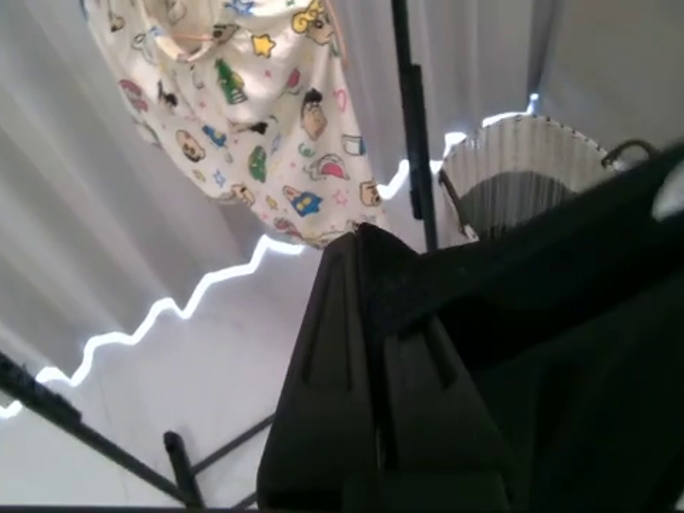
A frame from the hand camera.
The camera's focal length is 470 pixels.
The depth of pixel [227, 274] is 1.46 meters.
In this image, the depth of pixel [421, 153] is roughly 0.78 meters.
Between pixel [260, 167] and pixel [526, 86], the one that lies farther from the camera is pixel [526, 86].
The depth of pixel [589, 93] is 1.54 meters.
